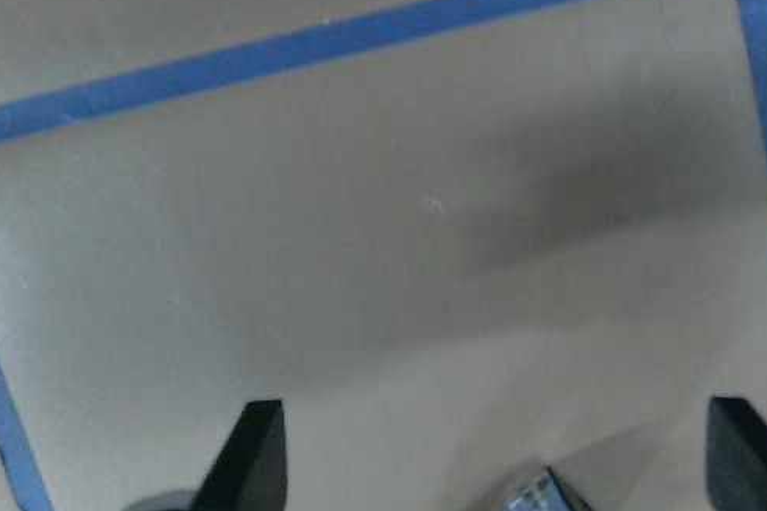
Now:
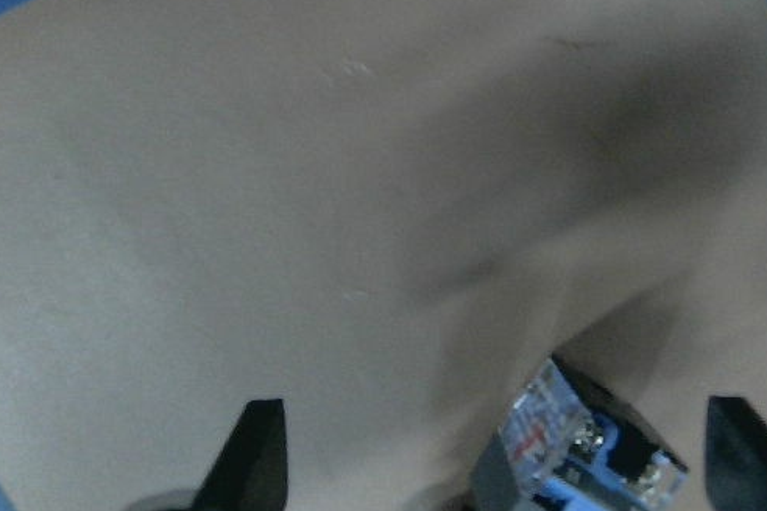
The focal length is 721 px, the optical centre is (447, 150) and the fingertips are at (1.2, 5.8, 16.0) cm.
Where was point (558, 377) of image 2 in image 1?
[552, 488]
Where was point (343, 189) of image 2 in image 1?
[401, 299]
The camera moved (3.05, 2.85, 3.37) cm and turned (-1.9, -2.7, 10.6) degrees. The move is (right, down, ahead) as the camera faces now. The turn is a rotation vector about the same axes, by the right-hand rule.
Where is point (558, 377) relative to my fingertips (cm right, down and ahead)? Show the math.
In image 1: (552, 488)
Lens distortion: small
Without the rotation = (552, 488) rotated by (1.9, 2.7, -10.6) degrees = (643, 435)
Disparity in x = 643 - 558 = 85 px
Pixels from centre = 643 - 447 = 196 px
Depth = (focal length * move right - pixels from centre * move ahead) / disparity = (721 * 3.05 - 196 * 3.37) / 85 = (2199.05 - 660.52) / 85 = 1538.53 / 85 = 18.1 cm
Right of the camera = (x - centre x) * depth / focal length = (558 - 447) * 18.1 / 721 = 2.8 cm
Down from the camera = (y - centre y) * depth / focal length = (377 - 150) * 18.1 / 721 = 5.7 cm
Offset = (right, down, depth) - fingertips = (2.8, 5.7, 18.1) - (1.2, 5.8, 16.0) = (1.6, -0.1, 2.1) cm
Between the fingers? no
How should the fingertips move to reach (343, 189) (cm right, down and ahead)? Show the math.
In image 1: (401, 299)
Lens distortion: small
Without the rotation = (401, 299) rotated by (1.9, 2.7, -10.6) degrees = (461, 277)
Disparity in x = 461 - 343 = 118 px
Pixels from centre = 461 - 447 = 14 px
Depth = (focal length * move right - pixels from centre * move ahead) / disparity = (721 * 3.05 - 14 * 3.37) / 118 = (2199.05 - 47.18) / 118 = 2151.87 / 118 = 18.2 cm
Right of the camera = (x - centre x) * depth / focal length = (343 - 447) * 18.2 / 721 = -2.6 cm
Down from the camera = (y - centre y) * depth / focal length = (189 - 150) * 18.2 / 721 = 1.0 cm
Offset = (right, down, depth) - fingertips = (-2.6, 1.0, 18.2) - (1.2, 5.8, 16.0) = (-3.8, -4.8, 2.2) cm
Between the fingers? no
